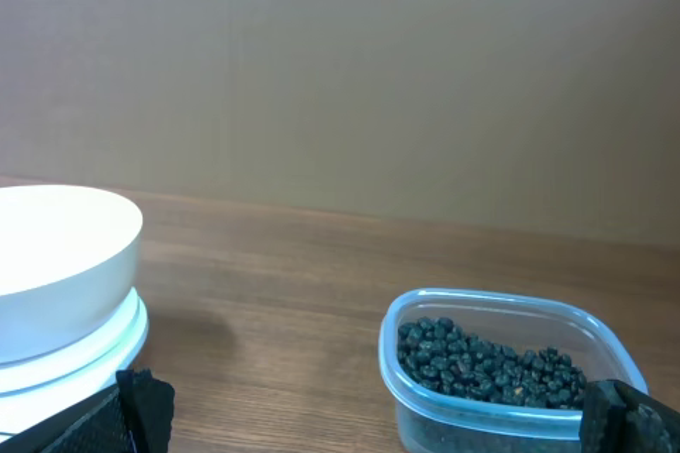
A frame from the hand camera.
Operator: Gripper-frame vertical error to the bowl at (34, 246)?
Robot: down 3.6 inches
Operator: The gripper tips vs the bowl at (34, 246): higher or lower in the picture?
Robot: lower
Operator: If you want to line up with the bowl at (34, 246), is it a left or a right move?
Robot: left
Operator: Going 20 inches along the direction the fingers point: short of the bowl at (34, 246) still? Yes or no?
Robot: no
